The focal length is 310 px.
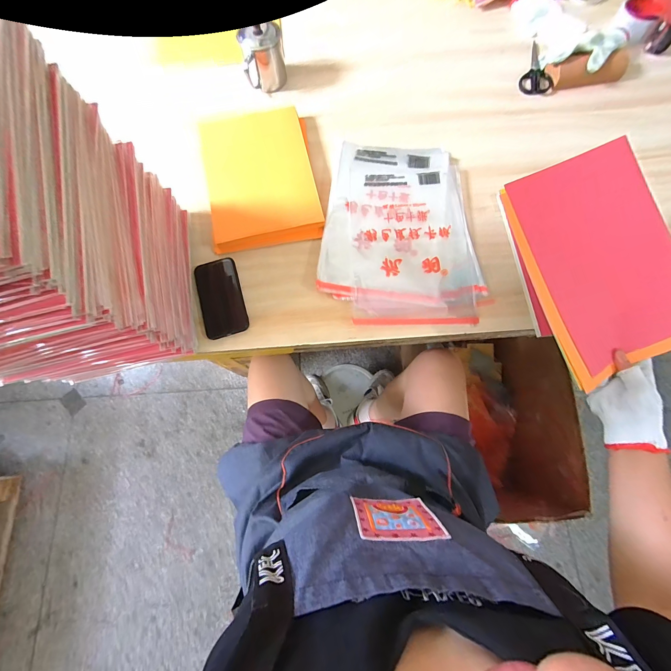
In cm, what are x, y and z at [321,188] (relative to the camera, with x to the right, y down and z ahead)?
(-2.9, -30.6, 64.7)

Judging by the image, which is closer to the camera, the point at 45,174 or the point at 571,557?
the point at 45,174

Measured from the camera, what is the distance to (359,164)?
2.095 ft

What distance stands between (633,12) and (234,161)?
101.6 cm

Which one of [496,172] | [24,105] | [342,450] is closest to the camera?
[24,105]

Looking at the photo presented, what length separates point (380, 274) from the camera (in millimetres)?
572

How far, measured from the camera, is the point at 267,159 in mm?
620

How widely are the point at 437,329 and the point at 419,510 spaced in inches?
12.17

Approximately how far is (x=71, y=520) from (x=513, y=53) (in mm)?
2038

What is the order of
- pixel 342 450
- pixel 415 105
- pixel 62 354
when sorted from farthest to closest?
pixel 415 105 > pixel 342 450 > pixel 62 354

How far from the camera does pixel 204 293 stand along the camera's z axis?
2.236 ft

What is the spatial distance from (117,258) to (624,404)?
681 millimetres

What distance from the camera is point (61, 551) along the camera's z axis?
113.6 centimetres

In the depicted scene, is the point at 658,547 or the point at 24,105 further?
the point at 658,547

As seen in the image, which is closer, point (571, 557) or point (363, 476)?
point (363, 476)

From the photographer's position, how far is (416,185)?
2.058 ft

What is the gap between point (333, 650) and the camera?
0.183m

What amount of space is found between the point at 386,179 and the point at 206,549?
136.2 centimetres

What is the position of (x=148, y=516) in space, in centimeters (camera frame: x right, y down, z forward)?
(-71.2, 69.0, 118.7)

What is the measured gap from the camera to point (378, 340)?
559mm

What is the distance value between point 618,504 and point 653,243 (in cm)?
37.7

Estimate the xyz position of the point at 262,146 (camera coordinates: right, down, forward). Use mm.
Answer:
(-146, -380, 625)

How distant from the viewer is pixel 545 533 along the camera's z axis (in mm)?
1173
